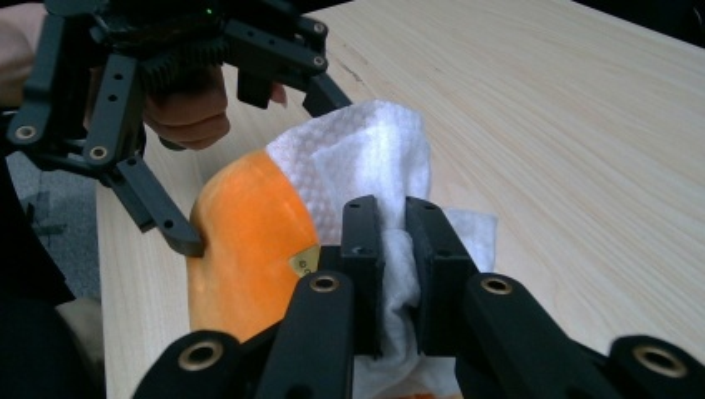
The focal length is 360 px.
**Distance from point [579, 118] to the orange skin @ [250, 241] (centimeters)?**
~32.1cm

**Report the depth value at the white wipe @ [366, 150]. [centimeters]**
~12.8cm

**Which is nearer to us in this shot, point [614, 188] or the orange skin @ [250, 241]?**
the orange skin @ [250, 241]

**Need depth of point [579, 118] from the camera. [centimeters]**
~31.5cm

